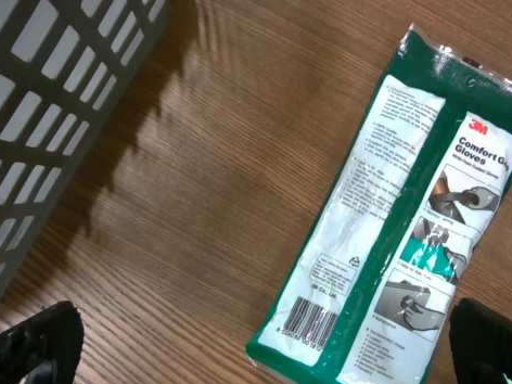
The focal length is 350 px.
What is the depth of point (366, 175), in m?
0.28
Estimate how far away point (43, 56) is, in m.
0.17
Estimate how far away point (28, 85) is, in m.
0.17
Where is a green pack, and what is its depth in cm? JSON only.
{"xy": [346, 336], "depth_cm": 27.1}
